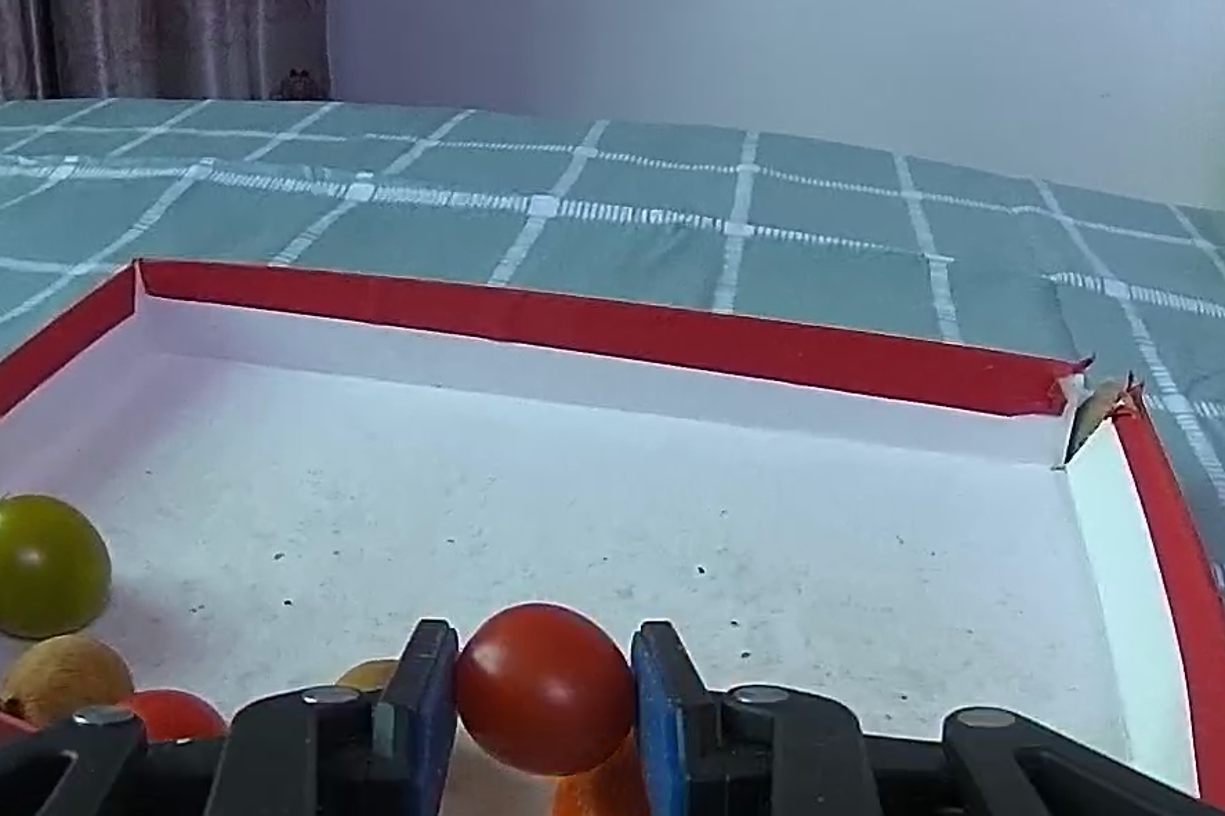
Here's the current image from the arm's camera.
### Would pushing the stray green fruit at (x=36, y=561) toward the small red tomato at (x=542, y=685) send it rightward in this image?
yes

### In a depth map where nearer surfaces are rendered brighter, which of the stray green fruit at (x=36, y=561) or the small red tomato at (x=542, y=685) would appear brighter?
the small red tomato

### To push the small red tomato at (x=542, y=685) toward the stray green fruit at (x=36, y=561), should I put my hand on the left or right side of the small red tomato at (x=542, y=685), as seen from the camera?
right

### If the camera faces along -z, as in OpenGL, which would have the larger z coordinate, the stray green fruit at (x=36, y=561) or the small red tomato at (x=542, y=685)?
the small red tomato

